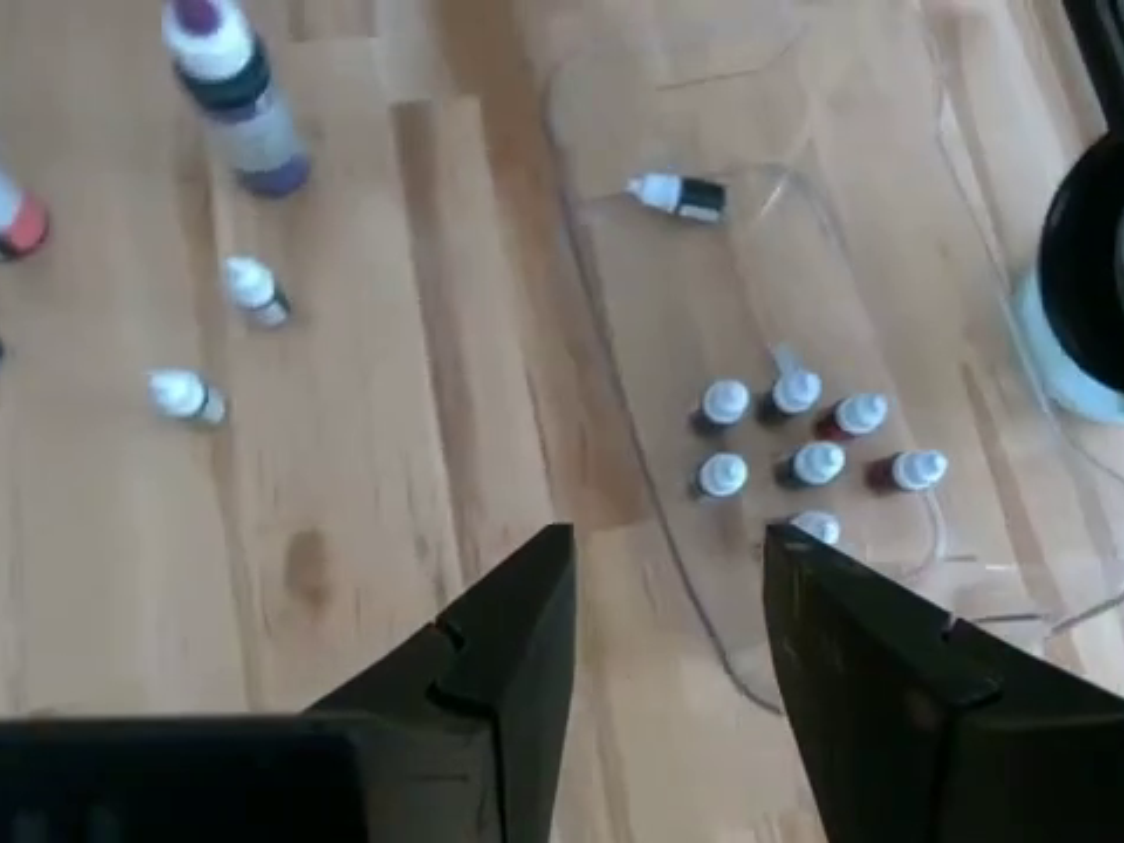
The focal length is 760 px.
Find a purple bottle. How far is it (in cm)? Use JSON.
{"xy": [214, 48], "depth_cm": 27.3}
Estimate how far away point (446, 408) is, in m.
0.35
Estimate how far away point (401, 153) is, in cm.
37.6
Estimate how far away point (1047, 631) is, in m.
0.37
